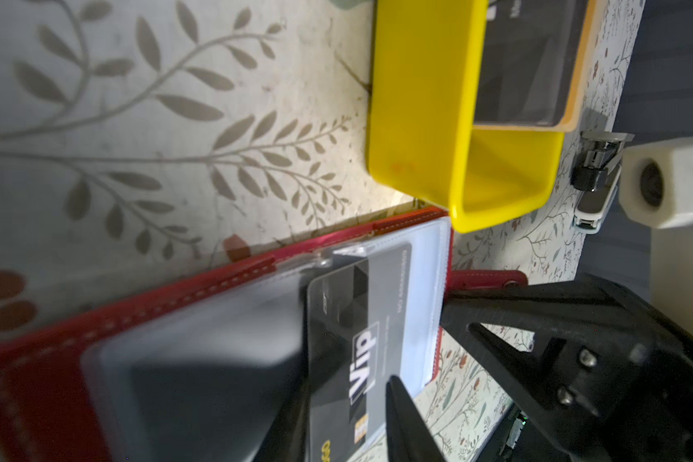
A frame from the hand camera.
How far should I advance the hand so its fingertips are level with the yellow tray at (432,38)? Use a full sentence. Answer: Moving straight along its axis, the tool tip reaches the level of the yellow tray after 0.022 meters.
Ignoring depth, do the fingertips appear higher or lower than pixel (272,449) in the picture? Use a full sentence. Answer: In the picture, the fingertips appear higher than pixel (272,449).
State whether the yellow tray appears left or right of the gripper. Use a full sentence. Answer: Relative to the end effector, the yellow tray falls on the right.
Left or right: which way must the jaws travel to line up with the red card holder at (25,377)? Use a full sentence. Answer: To reach the red card holder, the hand has to go left.
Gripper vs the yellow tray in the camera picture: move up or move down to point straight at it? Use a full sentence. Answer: In the camera picture, the jaws need to travel toward the yellow tray by going up.
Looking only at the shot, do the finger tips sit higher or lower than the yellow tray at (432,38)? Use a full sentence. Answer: In the shot, the finger tips appear lower than the yellow tray at (432,38).
